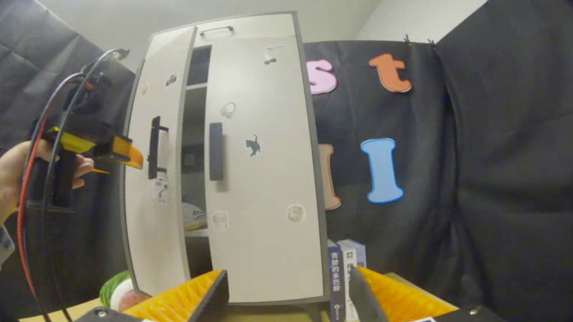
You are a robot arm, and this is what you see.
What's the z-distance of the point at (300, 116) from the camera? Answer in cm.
about 55.3 cm
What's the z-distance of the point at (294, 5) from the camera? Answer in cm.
about 167.7 cm
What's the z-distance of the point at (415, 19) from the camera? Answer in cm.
about 117.3 cm
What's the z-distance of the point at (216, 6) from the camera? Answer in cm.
about 152.8 cm
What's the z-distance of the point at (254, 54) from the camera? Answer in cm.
about 60.5 cm
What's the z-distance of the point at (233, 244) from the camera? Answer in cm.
about 49.5 cm
